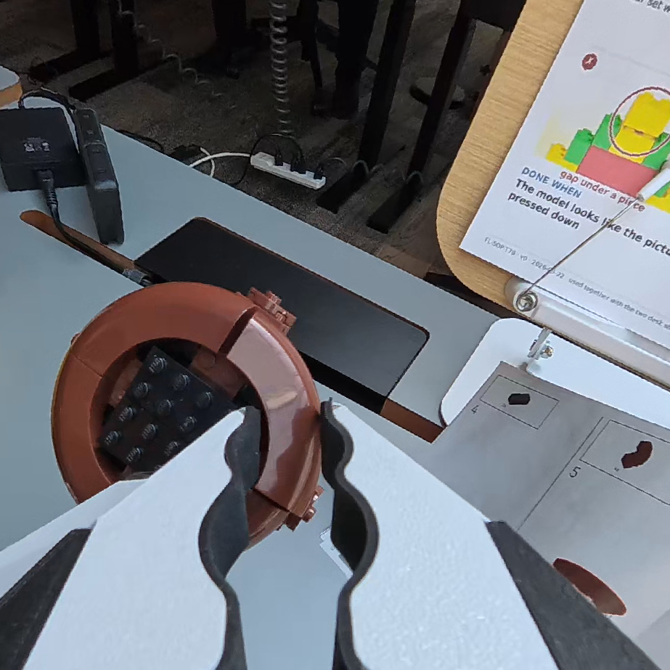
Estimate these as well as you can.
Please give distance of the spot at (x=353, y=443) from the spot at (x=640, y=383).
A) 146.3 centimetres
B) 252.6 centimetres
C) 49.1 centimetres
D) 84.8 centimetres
C)
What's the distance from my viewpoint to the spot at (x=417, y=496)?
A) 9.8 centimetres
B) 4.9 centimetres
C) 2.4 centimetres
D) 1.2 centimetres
A)
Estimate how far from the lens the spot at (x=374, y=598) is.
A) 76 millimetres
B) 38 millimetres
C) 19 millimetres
A)
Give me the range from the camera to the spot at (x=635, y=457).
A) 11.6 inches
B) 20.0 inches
A)
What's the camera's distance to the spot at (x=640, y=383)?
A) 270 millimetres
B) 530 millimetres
B)
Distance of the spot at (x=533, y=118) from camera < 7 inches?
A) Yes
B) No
B)
